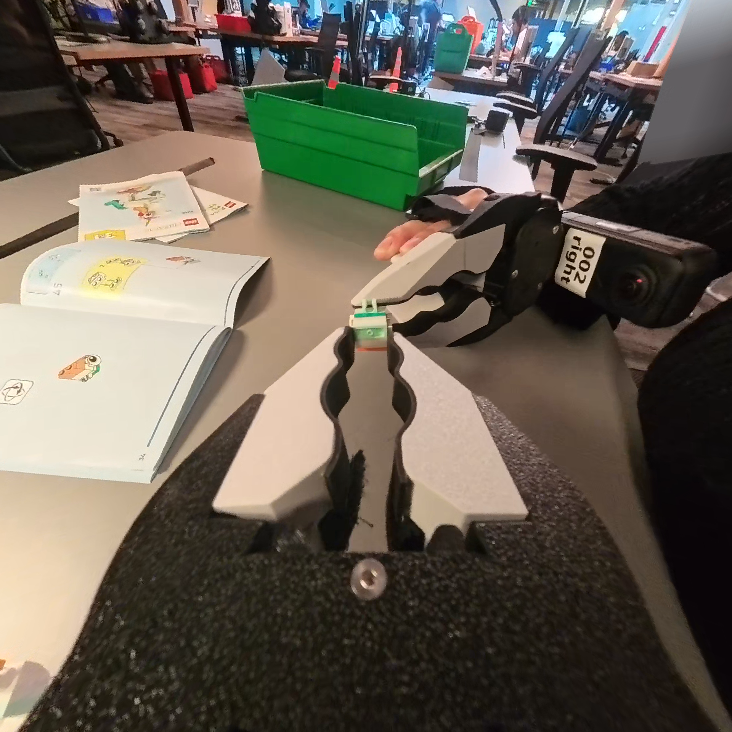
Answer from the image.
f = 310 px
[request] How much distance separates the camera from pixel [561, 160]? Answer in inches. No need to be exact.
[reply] 37
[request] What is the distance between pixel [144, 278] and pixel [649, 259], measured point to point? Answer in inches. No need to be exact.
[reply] 14
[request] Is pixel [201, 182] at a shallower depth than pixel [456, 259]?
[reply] no
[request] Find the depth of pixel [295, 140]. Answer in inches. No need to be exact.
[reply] 18
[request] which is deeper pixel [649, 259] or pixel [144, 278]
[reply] pixel [144, 278]
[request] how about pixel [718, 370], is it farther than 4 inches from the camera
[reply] yes
